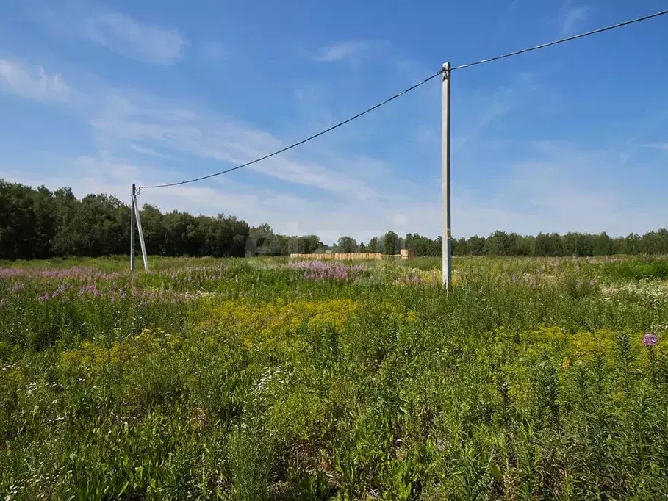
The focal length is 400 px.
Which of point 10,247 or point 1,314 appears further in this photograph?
point 10,247

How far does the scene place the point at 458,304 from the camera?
23.0 ft

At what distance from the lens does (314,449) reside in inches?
125

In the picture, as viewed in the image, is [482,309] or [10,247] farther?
[10,247]

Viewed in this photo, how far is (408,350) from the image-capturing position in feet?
16.6

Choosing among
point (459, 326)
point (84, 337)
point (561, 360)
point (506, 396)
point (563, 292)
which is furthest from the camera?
point (563, 292)

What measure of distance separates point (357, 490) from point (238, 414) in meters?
1.56

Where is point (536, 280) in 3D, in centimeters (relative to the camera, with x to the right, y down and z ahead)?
(471, 71, 945)

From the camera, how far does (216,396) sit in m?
3.80

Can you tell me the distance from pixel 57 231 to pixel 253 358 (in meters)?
50.0

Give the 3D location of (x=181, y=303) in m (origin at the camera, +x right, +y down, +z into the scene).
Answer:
(-3.42, 1.18, 8.98)

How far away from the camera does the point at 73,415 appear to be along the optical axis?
12.4ft

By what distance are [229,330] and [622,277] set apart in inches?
529

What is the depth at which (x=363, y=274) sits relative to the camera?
12.0 meters

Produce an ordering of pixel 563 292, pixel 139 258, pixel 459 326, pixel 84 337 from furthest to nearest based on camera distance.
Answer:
pixel 139 258, pixel 563 292, pixel 84 337, pixel 459 326

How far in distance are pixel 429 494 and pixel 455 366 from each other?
2032mm

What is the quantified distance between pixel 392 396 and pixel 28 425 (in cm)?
336

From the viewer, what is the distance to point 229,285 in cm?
1159

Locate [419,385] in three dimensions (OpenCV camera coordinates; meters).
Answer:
(0.76, 1.20, 3.59)

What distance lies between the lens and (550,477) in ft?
8.02

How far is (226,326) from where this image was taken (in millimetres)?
6787

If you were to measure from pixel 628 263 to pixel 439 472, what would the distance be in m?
18.7

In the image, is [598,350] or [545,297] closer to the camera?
[598,350]
